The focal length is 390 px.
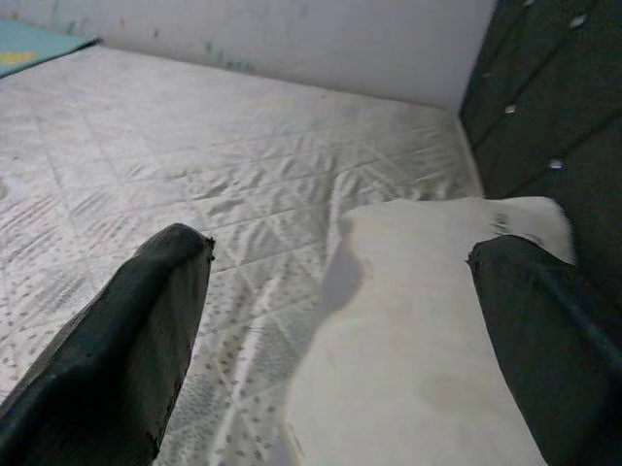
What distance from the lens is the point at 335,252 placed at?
511 mm

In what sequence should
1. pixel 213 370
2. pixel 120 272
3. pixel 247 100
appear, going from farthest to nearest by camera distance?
1. pixel 247 100
2. pixel 213 370
3. pixel 120 272

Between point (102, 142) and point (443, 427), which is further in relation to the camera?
point (102, 142)

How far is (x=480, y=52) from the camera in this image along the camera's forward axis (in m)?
1.071

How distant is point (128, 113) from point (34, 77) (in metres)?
0.345

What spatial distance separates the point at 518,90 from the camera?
29.91 inches

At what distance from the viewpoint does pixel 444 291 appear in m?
0.369

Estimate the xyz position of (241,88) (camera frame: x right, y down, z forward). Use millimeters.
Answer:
(-199, -406, 1150)

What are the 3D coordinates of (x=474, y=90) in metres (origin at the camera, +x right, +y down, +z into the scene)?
(0.430, -0.365, 1.045)

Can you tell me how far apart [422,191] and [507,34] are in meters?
0.416

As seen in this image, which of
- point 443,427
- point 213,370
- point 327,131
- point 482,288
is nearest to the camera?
point 482,288

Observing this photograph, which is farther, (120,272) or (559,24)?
(559,24)

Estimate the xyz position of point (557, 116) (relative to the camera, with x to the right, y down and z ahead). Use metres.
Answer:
(0.368, -0.170, 0.594)

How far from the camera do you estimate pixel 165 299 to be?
0.071 meters

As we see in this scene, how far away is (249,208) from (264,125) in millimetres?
347

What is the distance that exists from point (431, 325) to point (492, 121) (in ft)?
2.224

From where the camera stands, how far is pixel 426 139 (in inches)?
39.64

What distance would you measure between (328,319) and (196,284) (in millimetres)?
322

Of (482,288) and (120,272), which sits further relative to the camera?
(482,288)

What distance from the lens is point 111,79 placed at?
110.6 centimetres

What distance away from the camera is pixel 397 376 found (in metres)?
0.310

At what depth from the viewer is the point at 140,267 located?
0.072m

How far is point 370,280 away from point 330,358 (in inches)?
3.72
